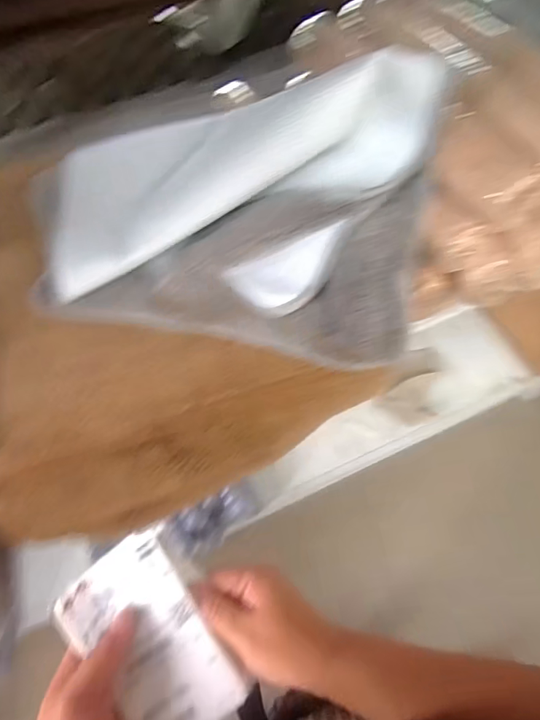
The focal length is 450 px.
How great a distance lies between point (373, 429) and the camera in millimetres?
1380

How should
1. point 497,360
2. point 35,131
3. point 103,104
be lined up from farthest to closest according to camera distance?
point 497,360, point 103,104, point 35,131

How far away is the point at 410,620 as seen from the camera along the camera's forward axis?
41.51 inches

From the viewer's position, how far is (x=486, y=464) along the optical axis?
1.263 meters

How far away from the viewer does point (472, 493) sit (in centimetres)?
121.7

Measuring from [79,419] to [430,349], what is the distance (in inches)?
49.58

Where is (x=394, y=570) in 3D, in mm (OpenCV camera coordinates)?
(317, 538, 1130)

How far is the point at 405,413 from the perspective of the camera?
1411 mm

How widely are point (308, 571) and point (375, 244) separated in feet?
3.141

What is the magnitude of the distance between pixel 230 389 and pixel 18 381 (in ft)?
0.910

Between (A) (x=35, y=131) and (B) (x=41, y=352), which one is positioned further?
(A) (x=35, y=131)

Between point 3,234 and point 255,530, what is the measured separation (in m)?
0.940

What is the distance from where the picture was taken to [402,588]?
1.096 m

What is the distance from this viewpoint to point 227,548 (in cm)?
121.1

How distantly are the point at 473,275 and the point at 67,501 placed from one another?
642 millimetres

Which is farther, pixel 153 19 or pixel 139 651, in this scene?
pixel 153 19

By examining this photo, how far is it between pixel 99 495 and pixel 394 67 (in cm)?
64.5

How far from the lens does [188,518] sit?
116.4 cm

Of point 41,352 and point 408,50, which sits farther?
point 41,352

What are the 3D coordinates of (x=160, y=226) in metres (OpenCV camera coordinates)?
(-0.164, -0.198, 0.665)

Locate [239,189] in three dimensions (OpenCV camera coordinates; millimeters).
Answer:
(-43, -245, 643)

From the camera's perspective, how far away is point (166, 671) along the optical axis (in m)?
0.319

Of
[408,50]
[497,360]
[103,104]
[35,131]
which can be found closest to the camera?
[408,50]
